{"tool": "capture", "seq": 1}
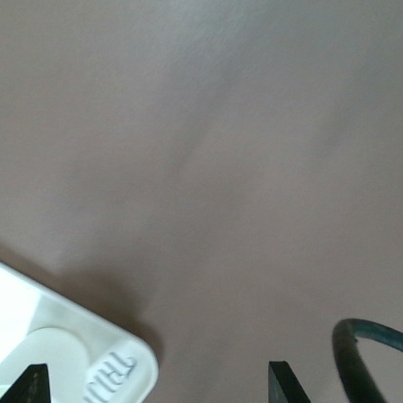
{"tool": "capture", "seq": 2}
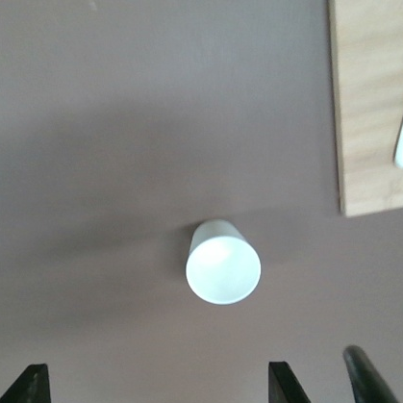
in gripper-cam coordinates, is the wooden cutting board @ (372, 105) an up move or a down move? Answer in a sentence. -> Per the wrist feed, pointing the jaws at the wooden cutting board @ (372, 105) needs a move up.
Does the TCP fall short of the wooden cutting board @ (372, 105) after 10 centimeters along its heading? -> Yes.
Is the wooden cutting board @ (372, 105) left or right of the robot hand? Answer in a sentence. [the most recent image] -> Relative to my fingers, the wooden cutting board @ (372, 105) is on my right.
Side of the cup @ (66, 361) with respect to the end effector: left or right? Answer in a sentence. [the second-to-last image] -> To grasp the cup @ (66, 361), the jaws have to slide left.
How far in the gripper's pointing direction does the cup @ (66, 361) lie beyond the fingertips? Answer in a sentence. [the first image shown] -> Along where the gripper points, the separation between its tips and the cup @ (66, 361) is 11.2 centimeters.
